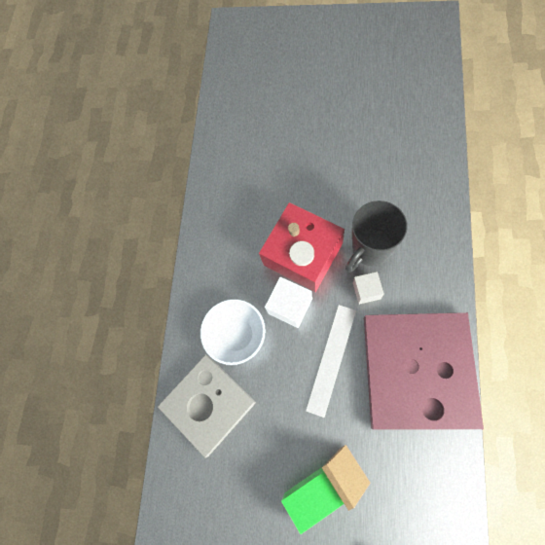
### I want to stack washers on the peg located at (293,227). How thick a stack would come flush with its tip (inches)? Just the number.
0.6

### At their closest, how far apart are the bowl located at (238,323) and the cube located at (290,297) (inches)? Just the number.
0.5

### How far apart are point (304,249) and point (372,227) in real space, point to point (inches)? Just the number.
5.7

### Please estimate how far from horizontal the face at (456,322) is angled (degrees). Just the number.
0

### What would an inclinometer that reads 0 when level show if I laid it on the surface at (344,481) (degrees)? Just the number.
61

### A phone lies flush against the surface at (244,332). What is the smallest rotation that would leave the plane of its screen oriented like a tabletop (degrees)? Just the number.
0

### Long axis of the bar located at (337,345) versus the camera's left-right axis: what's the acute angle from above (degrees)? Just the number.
71

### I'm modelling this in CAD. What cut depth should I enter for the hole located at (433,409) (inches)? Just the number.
0.6

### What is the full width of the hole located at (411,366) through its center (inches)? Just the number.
0.9

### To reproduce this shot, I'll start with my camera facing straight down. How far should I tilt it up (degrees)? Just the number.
18

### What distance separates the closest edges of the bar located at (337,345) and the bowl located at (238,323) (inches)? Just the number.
4.0

